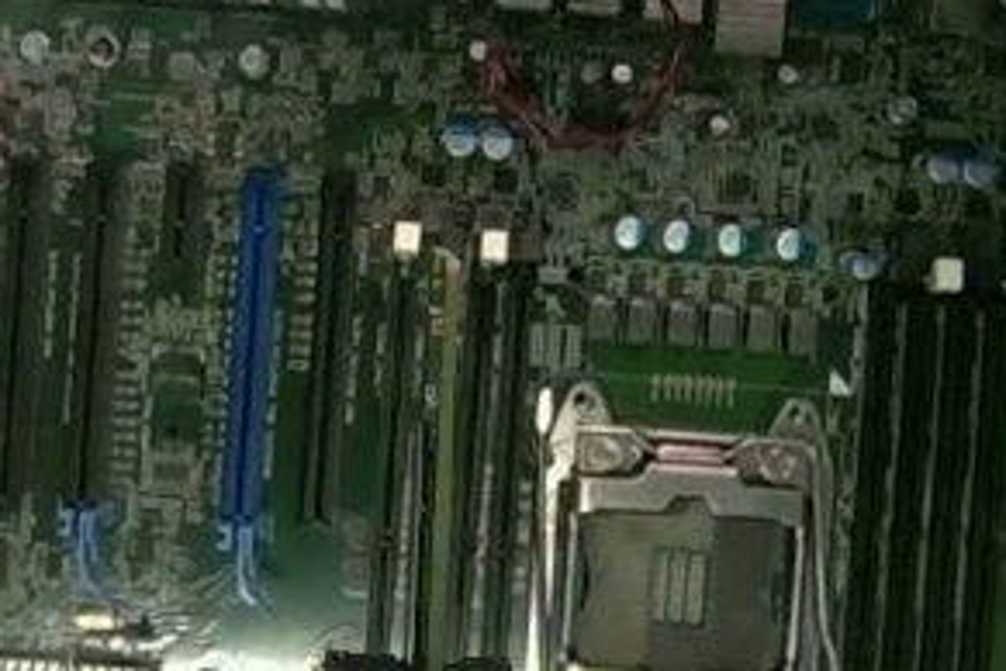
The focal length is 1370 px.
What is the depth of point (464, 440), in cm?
35.7
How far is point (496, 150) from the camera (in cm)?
35.0
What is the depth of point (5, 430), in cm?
35.3
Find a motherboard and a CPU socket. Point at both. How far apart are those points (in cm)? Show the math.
Motherboard: at (585, 351), depth ≈ 35.8 cm
CPU socket: at (679, 593), depth ≈ 35.4 cm
Offset in the image plane ≈ 6.7 cm
Depth offset = 35.8 - 35.4 = 0.4 cm
Distance = sqrt(offset in the image plane^2 + depth offset^2) = sqrt(6.7^2 + 0.4^2) = 6.7 cm
